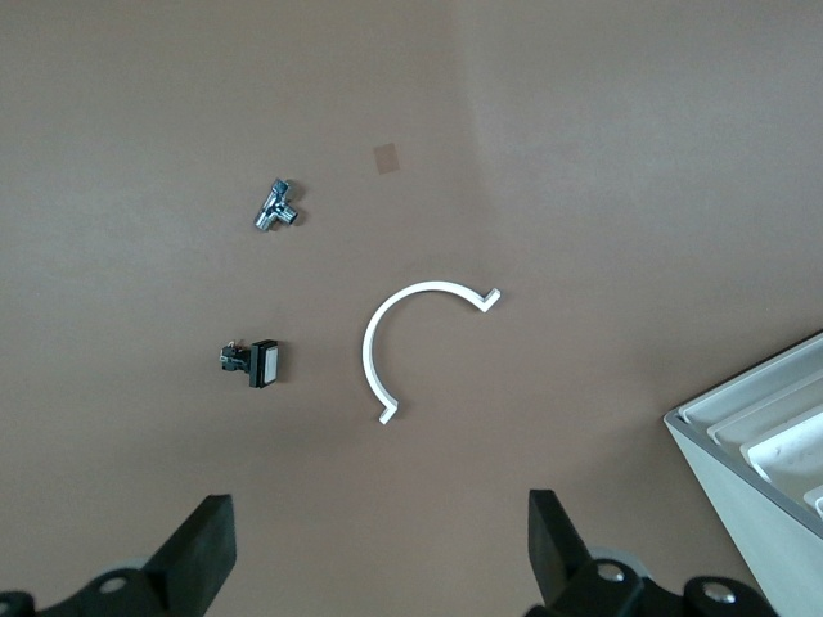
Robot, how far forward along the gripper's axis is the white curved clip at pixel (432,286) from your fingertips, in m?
0.404 m

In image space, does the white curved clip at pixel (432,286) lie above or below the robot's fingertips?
Above

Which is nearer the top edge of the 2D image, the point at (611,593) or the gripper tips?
The gripper tips

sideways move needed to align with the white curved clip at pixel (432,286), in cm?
Right by 2.9 cm

